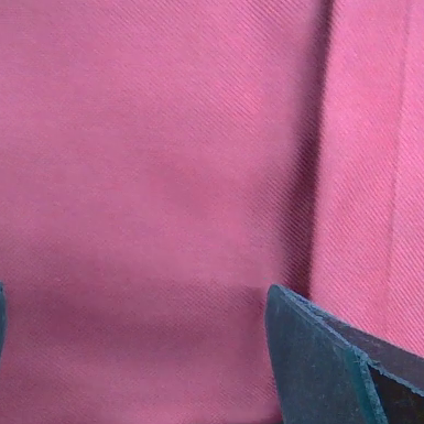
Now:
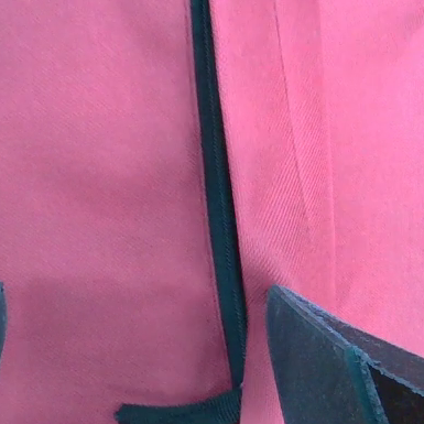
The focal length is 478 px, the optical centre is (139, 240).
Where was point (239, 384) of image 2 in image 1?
hidden
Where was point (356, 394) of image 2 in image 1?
on the gripper
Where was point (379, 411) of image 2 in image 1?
on the gripper
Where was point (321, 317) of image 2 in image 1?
on the gripper
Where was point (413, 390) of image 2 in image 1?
on the gripper
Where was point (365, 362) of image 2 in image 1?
on the gripper
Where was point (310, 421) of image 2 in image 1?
on the gripper
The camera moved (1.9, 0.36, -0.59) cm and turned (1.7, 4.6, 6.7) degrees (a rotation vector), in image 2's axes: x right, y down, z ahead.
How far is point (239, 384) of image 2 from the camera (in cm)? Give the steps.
In image 1: hidden, so can't triangulate
Estimated depth ≈ 16.5 cm
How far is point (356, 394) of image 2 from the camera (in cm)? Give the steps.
In image 1: it moves with the camera, so can't triangulate
Estimated depth ≈ 9.0 cm
